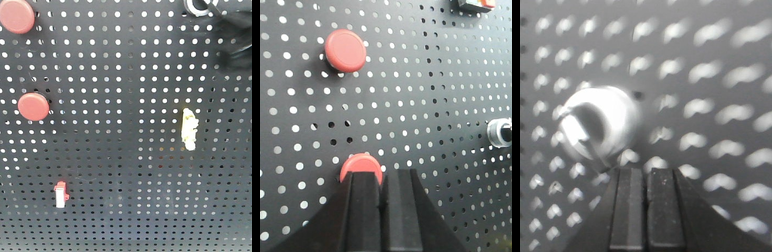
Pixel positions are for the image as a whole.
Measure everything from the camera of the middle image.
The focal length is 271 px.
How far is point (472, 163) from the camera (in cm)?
32.5
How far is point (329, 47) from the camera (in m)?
0.224
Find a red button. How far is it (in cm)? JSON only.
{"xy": [360, 167], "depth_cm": 23.1}
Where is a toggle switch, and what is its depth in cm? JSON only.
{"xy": [500, 133], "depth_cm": 33.3}
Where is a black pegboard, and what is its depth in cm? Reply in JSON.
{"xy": [458, 94], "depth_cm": 32.6}
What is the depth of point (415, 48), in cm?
30.3
